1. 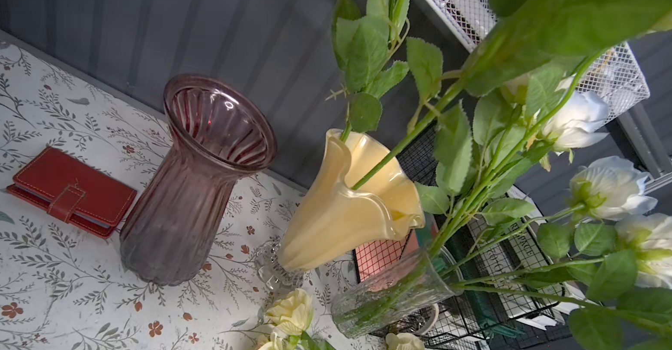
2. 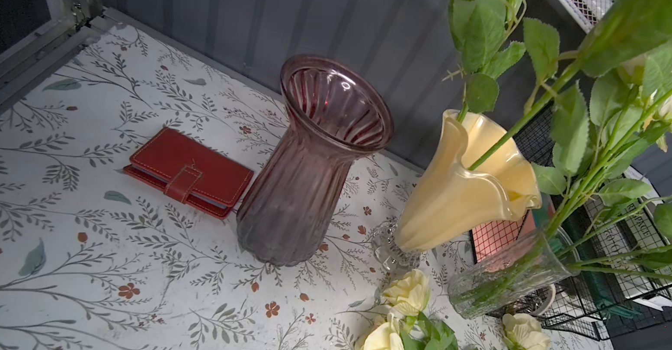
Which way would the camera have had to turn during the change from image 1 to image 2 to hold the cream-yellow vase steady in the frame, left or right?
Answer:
right
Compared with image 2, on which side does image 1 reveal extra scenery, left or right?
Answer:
right
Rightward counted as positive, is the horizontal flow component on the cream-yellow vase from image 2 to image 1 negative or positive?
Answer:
negative
